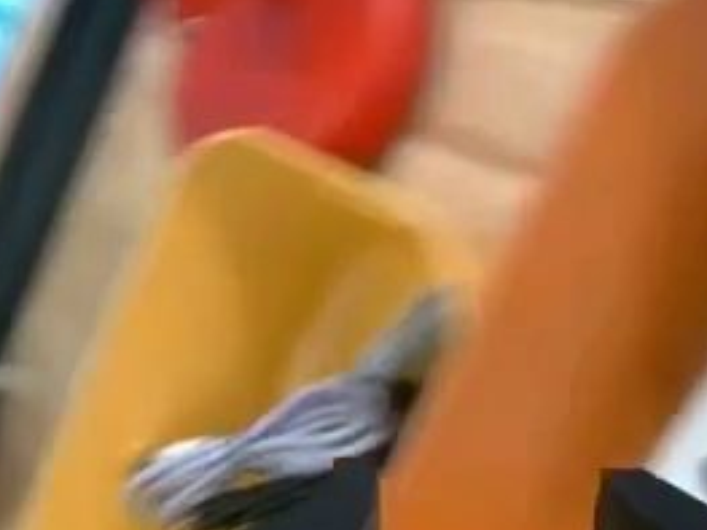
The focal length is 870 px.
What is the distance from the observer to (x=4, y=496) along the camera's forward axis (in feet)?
1.648

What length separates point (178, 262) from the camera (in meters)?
0.311

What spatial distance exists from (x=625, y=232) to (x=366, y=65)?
0.515 feet

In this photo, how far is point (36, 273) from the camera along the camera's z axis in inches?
21.03

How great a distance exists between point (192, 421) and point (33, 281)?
9.56 inches

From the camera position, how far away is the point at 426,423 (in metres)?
0.192

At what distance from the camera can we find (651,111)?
0.195 meters

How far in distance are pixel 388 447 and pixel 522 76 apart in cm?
13.8

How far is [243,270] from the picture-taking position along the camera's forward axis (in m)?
0.324

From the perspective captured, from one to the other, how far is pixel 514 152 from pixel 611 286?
0.102m

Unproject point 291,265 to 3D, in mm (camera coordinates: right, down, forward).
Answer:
(-23, 1, 332)

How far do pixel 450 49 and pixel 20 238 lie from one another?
30.8 centimetres

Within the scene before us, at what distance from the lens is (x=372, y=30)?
0.340 metres

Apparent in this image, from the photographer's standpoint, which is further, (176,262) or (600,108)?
(176,262)

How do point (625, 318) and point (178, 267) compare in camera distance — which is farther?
point (178, 267)

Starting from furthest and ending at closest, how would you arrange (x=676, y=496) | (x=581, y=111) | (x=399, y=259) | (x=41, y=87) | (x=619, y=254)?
(x=41, y=87) → (x=399, y=259) → (x=619, y=254) → (x=581, y=111) → (x=676, y=496)

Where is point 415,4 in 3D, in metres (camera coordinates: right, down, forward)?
(0.025, -0.099, 0.343)

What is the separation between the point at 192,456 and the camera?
311 millimetres

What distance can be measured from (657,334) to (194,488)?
6.82 inches

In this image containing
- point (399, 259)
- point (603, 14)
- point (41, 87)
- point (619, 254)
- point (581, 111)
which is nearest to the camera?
point (581, 111)

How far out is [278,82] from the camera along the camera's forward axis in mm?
371

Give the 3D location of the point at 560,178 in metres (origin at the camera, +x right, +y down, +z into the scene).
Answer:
(0.045, -0.018, 0.188)
